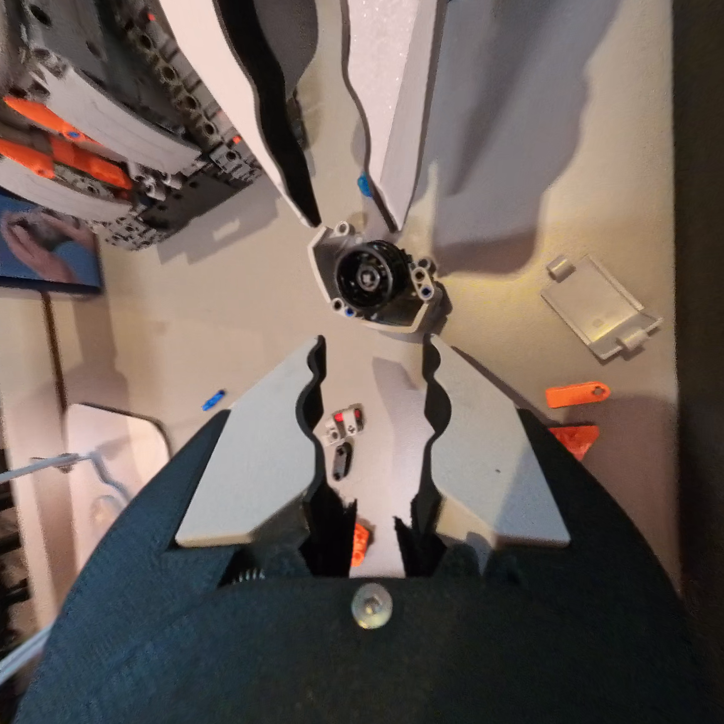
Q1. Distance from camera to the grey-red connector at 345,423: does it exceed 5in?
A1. yes

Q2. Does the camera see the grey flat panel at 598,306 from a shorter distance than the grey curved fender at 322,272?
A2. yes

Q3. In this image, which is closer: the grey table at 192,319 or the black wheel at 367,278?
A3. the black wheel

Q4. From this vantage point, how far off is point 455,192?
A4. 6.5in

